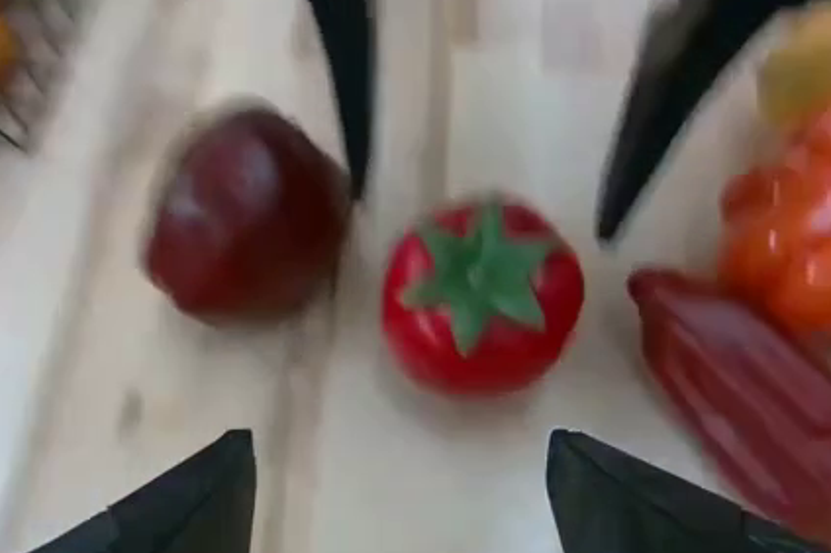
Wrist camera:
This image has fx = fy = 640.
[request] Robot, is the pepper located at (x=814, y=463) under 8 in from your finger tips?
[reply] Yes.
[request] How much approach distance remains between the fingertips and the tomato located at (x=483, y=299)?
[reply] 4 in.
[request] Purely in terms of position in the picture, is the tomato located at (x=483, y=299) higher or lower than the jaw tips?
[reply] Higher.
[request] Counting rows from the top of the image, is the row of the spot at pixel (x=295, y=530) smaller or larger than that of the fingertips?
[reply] Larger.
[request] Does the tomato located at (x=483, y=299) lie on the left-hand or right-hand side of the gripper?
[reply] Right.
